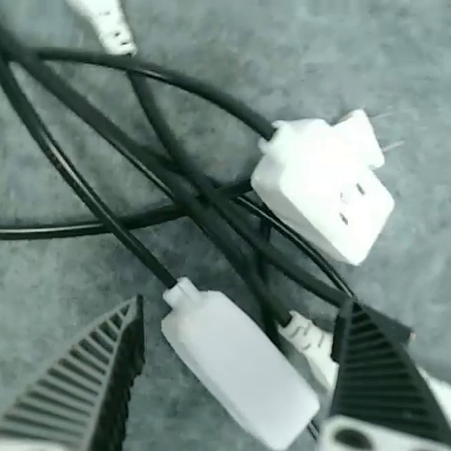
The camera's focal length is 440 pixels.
Determine the physical width of the oblong outlet socket seen at x=236, y=365.
Answer:
0.9 in
Let me know the length of the oblong outlet socket seen at x=236, y=365.
Answer:
2.1 in
distance camera the square outlet socket seen at x=324, y=190
Answer:
5.4 in
